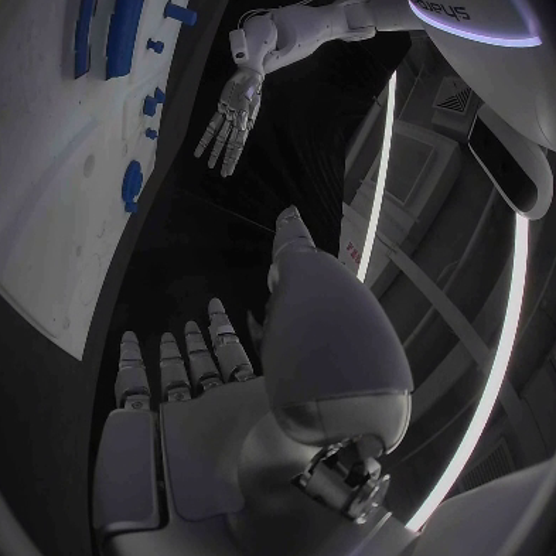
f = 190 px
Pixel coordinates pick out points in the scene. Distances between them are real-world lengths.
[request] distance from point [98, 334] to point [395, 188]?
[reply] About 301.3 cm.
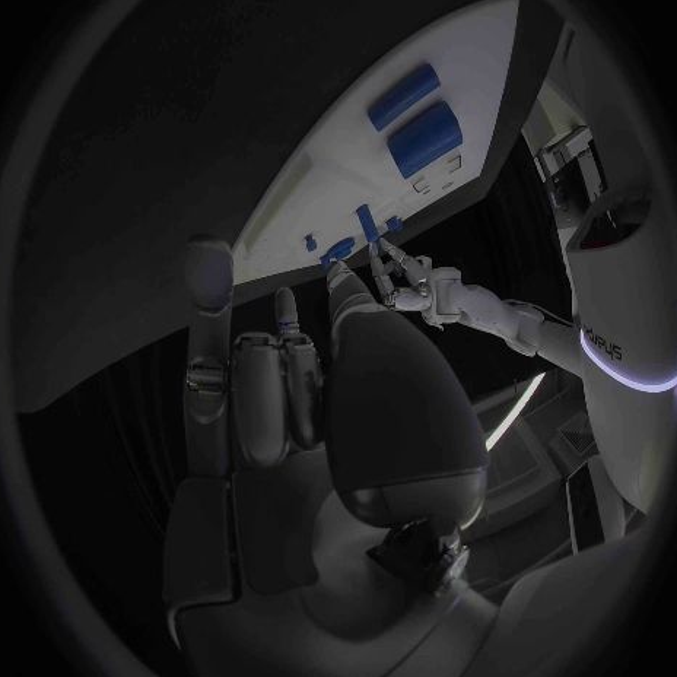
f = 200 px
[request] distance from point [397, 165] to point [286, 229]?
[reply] About 11.1 cm.
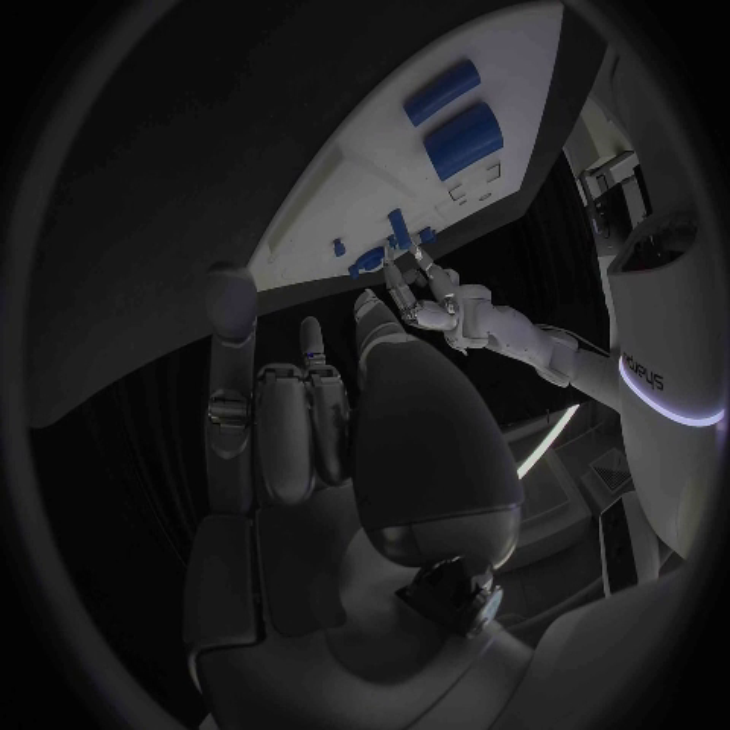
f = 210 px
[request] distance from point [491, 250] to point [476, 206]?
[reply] About 107.0 cm.
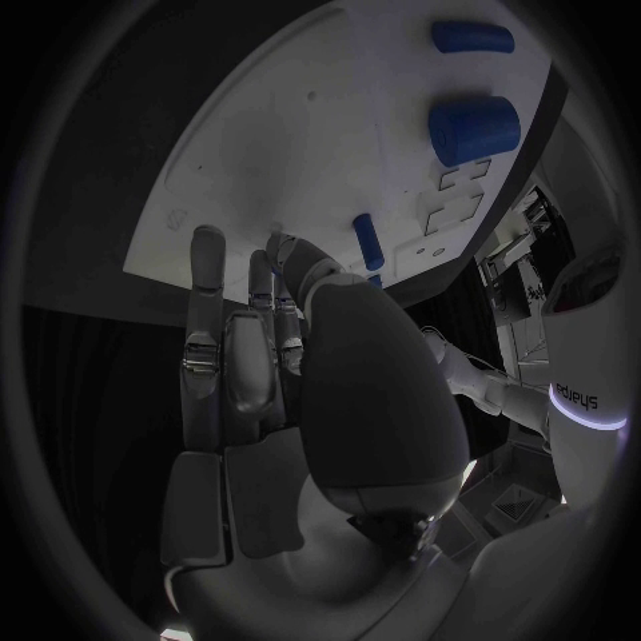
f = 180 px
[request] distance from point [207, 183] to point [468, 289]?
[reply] About 159.7 cm.
